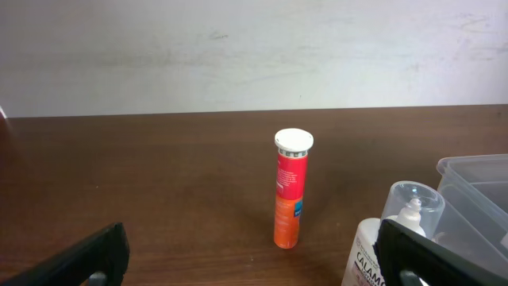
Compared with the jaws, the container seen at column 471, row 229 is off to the right.
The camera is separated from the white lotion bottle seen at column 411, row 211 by 17.5 centimeters.
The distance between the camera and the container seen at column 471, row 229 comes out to 23.8 centimeters.
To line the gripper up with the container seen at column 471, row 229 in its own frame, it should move 20.3 centimeters to the right and 10.5 centimeters down.
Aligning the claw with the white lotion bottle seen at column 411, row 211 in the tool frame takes 10.8 centimeters to the right and 4.7 centimeters down.
